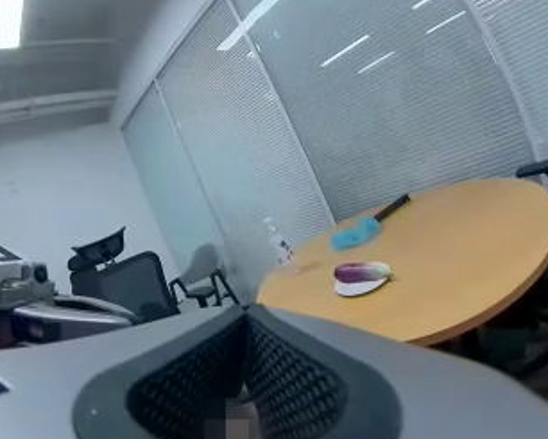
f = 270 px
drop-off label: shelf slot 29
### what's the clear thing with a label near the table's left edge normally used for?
holding drinks

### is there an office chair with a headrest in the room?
yes, there's a black one over on the left.

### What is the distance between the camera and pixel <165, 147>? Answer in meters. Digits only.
2.33

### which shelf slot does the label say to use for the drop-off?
the label says shelf slot 29.

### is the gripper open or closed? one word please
closed

